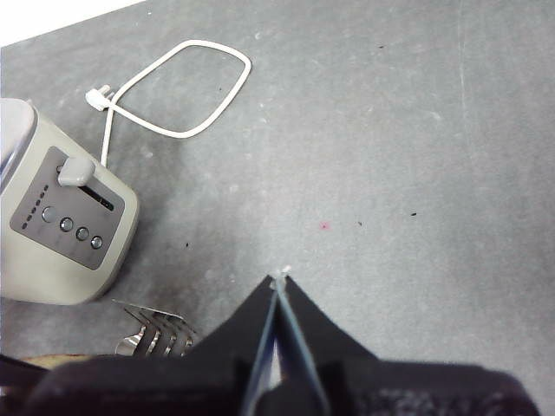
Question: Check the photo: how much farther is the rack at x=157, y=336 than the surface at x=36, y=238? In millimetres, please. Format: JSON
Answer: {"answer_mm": 59}

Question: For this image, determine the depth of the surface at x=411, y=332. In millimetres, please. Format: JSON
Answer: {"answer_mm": 335}

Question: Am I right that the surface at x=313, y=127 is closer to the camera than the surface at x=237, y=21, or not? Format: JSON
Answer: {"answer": true}

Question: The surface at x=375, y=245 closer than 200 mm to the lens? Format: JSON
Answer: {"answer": false}

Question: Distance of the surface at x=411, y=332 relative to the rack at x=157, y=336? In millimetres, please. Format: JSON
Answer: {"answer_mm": 246}

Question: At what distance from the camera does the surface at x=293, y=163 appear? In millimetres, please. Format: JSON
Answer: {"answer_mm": 456}

